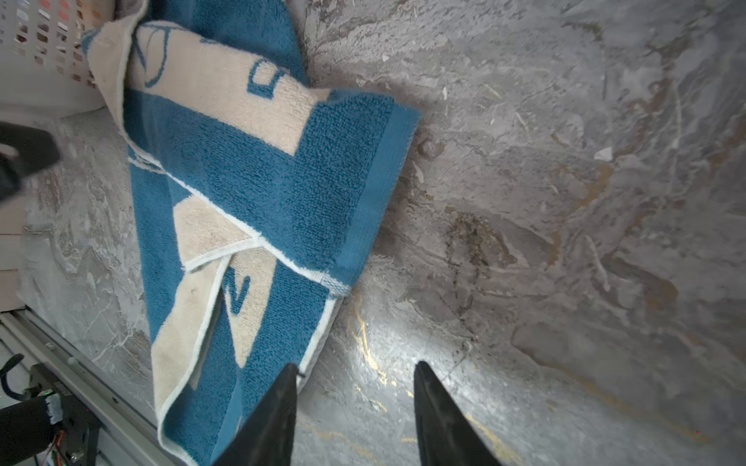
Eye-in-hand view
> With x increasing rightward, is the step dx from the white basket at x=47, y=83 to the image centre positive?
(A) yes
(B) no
(A) yes
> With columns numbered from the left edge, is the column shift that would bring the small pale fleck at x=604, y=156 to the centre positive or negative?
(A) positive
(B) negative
(B) negative
